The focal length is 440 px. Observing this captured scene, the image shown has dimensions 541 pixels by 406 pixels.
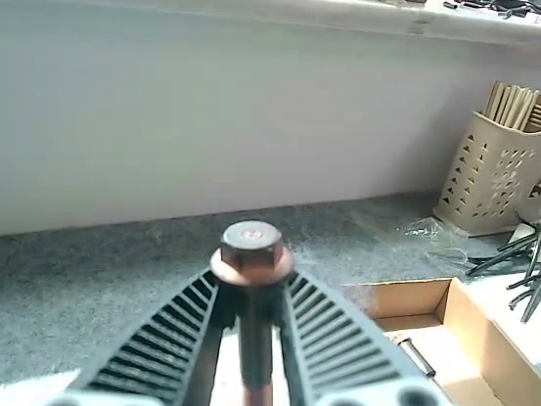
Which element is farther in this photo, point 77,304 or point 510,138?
point 510,138

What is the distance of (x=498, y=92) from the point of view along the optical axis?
1.947ft

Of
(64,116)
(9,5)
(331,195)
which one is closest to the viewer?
(9,5)

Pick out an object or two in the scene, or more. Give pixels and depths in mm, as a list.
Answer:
- box (462,331): 431 mm
- beige perforated holder (501,169): 569 mm

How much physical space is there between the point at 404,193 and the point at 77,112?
482 mm

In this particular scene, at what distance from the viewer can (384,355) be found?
0.293ft

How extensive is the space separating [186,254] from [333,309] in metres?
0.398

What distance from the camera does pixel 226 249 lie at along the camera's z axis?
0.117 m

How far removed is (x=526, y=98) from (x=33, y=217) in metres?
0.613

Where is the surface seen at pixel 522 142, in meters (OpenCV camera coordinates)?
(0.311, -0.075, 0.548)

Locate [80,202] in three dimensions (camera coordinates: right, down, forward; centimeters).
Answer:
(-20.8, -0.1, 48.4)

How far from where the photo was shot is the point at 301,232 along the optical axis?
1.834ft

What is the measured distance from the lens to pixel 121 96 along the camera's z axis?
0.441 meters

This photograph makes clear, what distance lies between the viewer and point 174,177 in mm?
514

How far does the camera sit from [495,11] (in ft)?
2.043

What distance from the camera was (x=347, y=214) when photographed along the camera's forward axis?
614 millimetres

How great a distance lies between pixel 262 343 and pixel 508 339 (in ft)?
1.132

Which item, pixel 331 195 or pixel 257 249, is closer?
pixel 257 249
